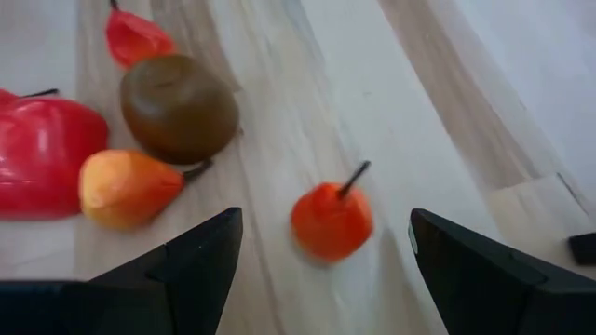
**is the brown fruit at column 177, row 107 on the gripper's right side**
Nope.

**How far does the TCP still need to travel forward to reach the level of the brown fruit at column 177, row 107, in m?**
0.027 meters.

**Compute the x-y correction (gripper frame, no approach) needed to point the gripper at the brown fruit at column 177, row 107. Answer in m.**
Left: 0.060 meters; up: 0.036 meters.

